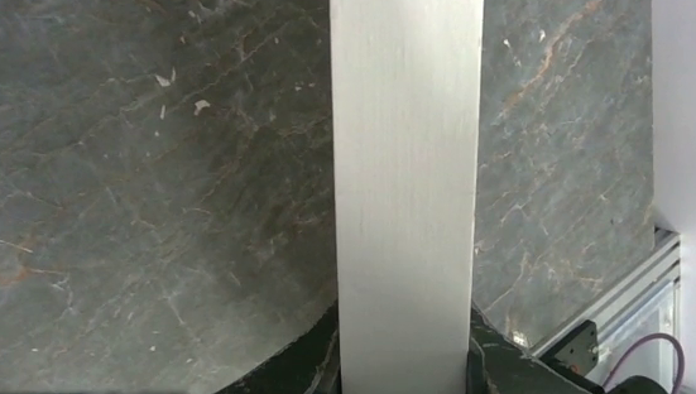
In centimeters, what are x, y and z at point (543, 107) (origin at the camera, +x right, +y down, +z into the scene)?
(18.8, -8.5, 51.0)

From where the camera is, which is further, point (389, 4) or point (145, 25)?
point (145, 25)

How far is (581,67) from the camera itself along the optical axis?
0.528 metres

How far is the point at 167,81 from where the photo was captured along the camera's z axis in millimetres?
332

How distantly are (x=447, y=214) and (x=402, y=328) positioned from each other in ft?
0.073

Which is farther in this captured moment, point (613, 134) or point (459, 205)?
point (613, 134)

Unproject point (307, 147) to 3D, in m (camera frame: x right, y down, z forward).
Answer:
(-0.027, -0.034, 0.387)

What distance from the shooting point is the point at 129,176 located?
332mm

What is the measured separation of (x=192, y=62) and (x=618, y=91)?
44.9cm

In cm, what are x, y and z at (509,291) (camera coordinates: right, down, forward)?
(16.4, 9.6, 53.7)

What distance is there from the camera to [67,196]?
31.7 cm

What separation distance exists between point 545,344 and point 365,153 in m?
0.574

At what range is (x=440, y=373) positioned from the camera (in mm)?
96

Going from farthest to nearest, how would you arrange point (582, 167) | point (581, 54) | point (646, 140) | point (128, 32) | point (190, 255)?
1. point (646, 140)
2. point (582, 167)
3. point (581, 54)
4. point (190, 255)
5. point (128, 32)

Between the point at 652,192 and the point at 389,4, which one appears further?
the point at 652,192

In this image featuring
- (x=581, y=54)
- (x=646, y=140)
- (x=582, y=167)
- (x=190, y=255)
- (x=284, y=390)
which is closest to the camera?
(x=284, y=390)

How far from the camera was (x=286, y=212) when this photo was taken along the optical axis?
388 millimetres

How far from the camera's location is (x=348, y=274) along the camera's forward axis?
93 mm

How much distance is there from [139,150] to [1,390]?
0.152 m

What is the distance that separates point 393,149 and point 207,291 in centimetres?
30.7

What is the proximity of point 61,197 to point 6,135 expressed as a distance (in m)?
0.039

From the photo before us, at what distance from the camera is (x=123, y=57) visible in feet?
1.045

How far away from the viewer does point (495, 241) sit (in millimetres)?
510
